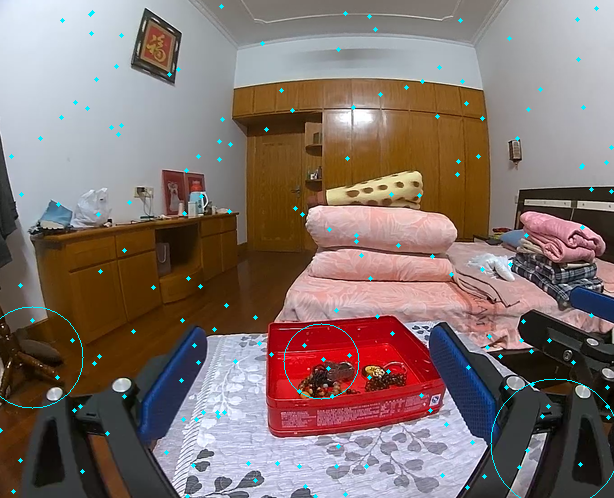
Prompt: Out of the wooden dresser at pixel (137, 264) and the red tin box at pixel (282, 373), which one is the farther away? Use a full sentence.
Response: Measured from the camera, the farther of the wooden dresser at pixel (137, 264) and the red tin box at pixel (282, 373) is the wooden dresser.

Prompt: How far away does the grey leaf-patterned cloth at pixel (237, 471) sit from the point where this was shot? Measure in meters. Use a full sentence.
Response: The z-distance from the camera to the grey leaf-patterned cloth at pixel (237, 471) is 0.23m.

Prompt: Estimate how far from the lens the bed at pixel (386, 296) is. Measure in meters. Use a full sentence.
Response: The bed at pixel (386, 296) appears at a camera distance of 1.00m.

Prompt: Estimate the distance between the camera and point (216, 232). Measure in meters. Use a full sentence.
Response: The estimated depth of point (216, 232) from the camera is 2.59m.

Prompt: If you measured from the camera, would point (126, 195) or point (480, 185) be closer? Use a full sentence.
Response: From the camera's viewpoint, the closer of point (126, 195) and point (480, 185) is point (126, 195).

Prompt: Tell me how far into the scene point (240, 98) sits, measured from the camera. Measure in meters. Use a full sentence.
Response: The camera is separated from point (240, 98) by 3.52m.

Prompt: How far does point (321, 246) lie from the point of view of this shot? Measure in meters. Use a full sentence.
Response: The depth of point (321, 246) is 1.27m.

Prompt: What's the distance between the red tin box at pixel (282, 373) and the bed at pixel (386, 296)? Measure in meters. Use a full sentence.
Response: The straight-line distance between the red tin box at pixel (282, 373) and the bed at pixel (386, 296) is 0.65m.

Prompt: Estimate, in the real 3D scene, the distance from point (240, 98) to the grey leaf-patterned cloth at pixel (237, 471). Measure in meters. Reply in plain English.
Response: Straight-line distance, point (240, 98) to the grey leaf-patterned cloth at pixel (237, 471): 4.19m.

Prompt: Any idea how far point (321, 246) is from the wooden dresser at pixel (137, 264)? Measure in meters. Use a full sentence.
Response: The distance separating point (321, 246) and the wooden dresser at pixel (137, 264) is roughly 1.21m.

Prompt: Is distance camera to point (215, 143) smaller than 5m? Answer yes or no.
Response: yes

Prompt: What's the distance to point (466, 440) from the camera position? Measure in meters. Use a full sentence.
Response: The depth of point (466, 440) is 0.25m.

